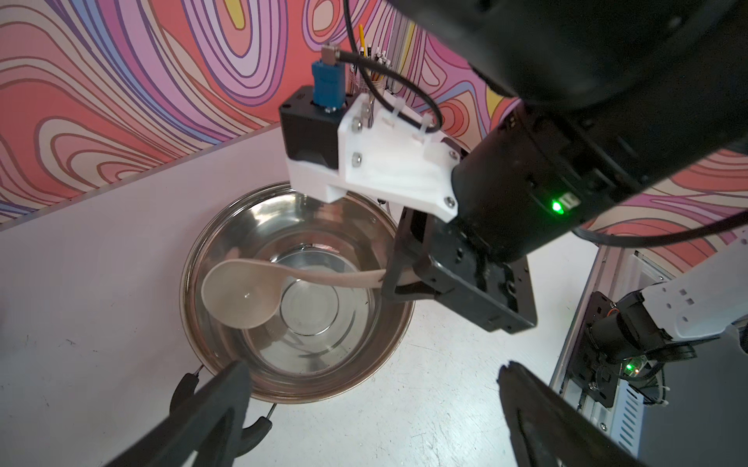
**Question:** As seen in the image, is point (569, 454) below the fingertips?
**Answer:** Yes.

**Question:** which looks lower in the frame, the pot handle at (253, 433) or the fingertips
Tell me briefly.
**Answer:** The pot handle at (253, 433) is lower in the frame.

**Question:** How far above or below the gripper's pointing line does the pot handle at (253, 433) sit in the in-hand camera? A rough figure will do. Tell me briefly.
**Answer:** Just 15 centimeters down.

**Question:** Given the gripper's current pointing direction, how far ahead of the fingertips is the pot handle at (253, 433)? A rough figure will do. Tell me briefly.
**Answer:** 6 centimeters along the approach axis.

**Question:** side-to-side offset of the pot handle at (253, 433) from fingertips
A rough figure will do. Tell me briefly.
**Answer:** About 10 centimeters left, I think.

